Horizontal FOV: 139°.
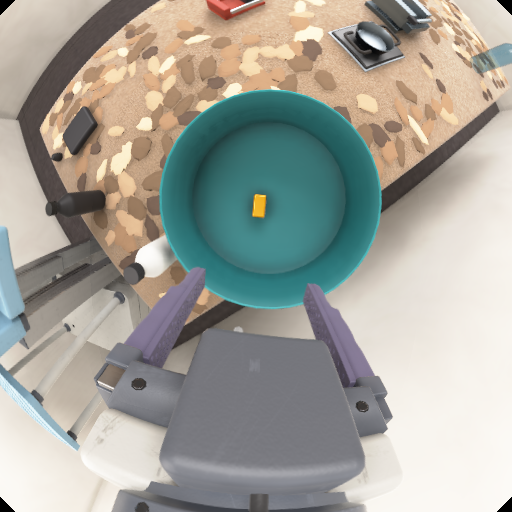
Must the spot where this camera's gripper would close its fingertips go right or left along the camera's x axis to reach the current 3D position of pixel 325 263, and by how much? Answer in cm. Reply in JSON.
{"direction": "right", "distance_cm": 14.6}

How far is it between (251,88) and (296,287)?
1.461ft

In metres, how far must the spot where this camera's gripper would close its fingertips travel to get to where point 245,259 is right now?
0.319

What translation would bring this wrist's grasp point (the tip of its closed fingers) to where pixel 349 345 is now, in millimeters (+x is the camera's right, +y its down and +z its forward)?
(47, 21, -74)

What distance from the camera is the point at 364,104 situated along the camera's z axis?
36.5 centimetres

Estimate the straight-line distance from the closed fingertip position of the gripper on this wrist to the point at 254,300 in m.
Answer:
0.225

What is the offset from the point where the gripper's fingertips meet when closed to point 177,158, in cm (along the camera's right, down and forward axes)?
(-13.1, -18.7, 14.6)

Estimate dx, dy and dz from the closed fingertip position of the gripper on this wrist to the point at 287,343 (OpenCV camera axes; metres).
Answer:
(0.008, -0.003, -0.121)

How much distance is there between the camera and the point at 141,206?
17.89 inches

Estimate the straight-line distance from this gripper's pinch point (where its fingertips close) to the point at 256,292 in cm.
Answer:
24.2

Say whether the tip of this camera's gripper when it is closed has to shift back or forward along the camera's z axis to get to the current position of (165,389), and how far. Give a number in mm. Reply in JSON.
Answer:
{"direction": "back", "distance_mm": 119}

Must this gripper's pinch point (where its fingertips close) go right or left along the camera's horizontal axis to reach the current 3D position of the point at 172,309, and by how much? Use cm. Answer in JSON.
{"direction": "left", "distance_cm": 4.4}

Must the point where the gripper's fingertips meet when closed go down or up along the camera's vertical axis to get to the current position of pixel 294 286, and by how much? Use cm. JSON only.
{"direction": "down", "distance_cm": 3.7}

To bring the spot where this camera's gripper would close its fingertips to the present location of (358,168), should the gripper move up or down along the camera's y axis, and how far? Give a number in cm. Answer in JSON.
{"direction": "up", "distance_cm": 18.4}

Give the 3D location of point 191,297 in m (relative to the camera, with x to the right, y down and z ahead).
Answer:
(-0.041, 0.026, 0.129)

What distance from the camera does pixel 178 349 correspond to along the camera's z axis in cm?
145.3

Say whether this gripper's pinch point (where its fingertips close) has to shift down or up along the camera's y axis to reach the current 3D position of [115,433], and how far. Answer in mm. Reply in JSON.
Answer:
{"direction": "down", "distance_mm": 18}

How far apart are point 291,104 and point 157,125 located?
31.4 cm

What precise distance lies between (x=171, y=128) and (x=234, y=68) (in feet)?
0.674

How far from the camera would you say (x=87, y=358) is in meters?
0.935
